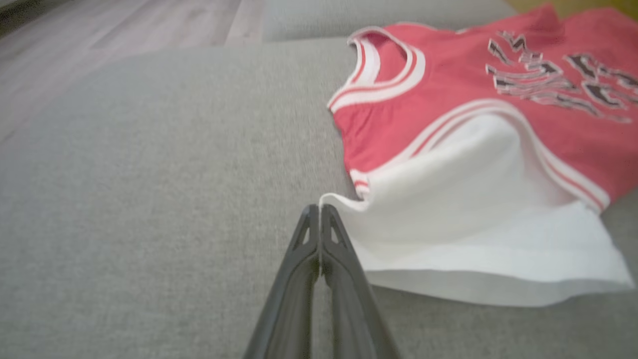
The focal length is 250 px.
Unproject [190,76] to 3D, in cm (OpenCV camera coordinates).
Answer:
(-12.4, -10.0, 24.0)

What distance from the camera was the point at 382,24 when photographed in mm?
459

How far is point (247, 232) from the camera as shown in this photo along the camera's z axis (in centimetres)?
12.3

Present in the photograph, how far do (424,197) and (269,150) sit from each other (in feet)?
0.321

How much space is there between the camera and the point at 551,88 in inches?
7.27

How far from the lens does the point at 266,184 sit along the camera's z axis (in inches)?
5.60

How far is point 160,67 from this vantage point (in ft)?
0.865

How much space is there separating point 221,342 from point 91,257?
0.083 m

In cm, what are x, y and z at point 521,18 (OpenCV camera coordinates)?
(21.9, -17.5, 26.1)

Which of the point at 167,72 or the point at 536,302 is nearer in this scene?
the point at 536,302

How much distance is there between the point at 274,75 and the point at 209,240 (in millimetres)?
165

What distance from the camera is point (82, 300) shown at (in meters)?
0.104

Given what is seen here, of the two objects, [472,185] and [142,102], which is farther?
[142,102]

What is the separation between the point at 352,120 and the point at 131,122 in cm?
17.2

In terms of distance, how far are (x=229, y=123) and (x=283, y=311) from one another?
0.505 ft

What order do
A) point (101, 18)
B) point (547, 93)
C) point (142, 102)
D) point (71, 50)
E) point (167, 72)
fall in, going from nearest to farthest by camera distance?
point (547, 93) → point (142, 102) → point (167, 72) → point (71, 50) → point (101, 18)

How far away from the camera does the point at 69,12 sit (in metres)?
1.699

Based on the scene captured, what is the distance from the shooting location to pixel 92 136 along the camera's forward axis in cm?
18.3

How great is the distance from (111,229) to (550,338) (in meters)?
0.213

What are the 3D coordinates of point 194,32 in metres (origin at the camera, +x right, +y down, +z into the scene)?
(-0.675, -0.796, 1.339)

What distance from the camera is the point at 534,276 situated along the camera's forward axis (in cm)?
9.7

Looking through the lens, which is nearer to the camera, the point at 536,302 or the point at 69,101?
the point at 536,302

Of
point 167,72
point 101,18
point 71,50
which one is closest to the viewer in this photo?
point 167,72
